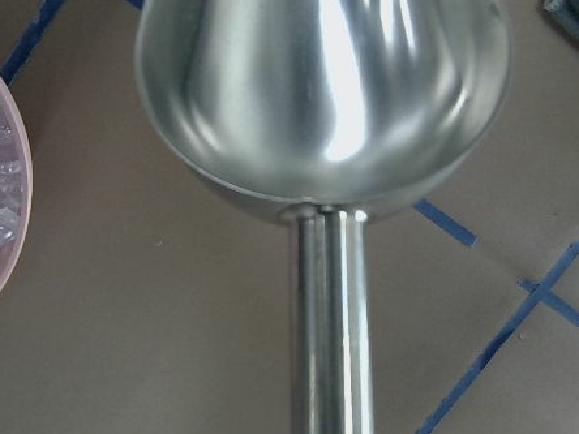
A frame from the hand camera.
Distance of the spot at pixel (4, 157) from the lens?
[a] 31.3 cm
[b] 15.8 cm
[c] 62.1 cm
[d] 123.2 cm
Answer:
a
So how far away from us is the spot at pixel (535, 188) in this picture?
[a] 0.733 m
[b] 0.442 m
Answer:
b
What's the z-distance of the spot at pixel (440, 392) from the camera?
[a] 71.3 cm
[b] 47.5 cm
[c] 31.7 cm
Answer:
b
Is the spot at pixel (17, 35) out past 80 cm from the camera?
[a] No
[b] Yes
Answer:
a
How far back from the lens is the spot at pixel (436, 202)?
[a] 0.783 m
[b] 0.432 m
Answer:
b
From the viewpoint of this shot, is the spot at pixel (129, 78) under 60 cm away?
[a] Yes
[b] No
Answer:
a
